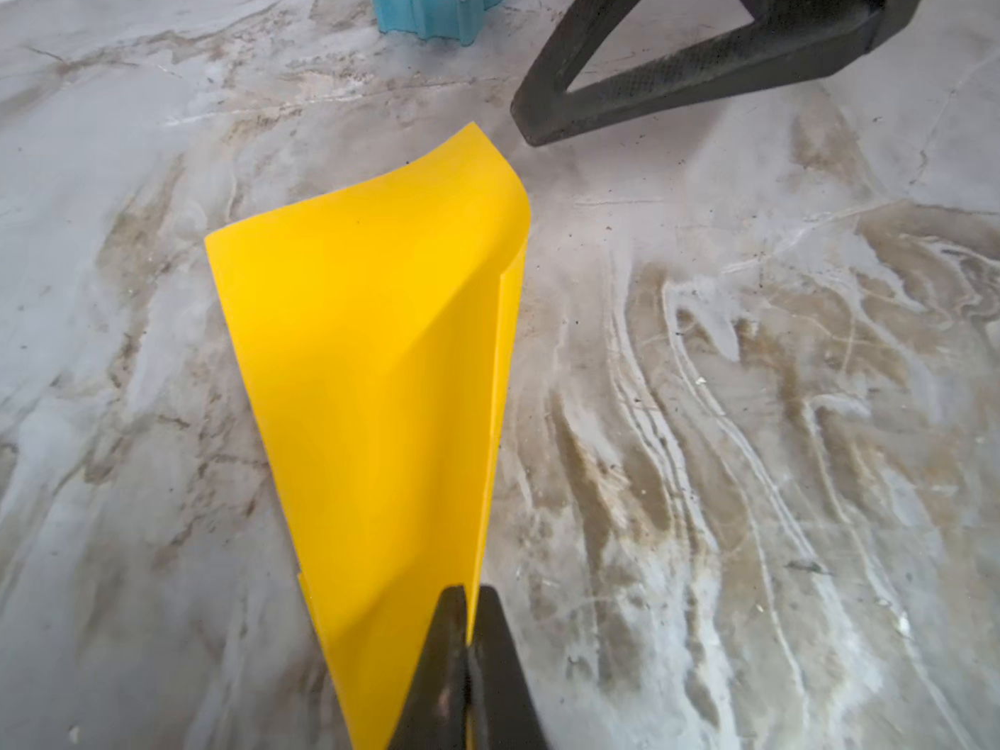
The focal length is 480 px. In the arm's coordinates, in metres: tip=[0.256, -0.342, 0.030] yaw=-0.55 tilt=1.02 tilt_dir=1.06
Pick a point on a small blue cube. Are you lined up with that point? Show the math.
Small blue cube: at (443, 2)
Going straight down, the gripper lands at: (474, 630)
Offset right in the picture ≈ -0.010 m
Offset up in the picture ≈ 0.225 m
Picture right, in the arm's axes = (cos(yaw), sin(yaw)) = (cos(-0.55), sin(-0.55)) = (0.853, -0.523)
Picture up, in the arm's axes = (-sin(yaw), cos(yaw)) = (0.523, 0.853)
Move = offset right × picture right + offset up × picture up = -0.010 × (0.853, -0.523) + 0.225 × (0.523, 0.853) = (0.109, 0.197) m
New position = tip + move = (0.256, -0.342) + (0.109, 0.197) = (0.365, -0.145) m
Distance to move = √(0.109² + 0.197²) = 0.225 m
Lined up (within 0.02 m)? 0.225 ≥ 0.02, so no
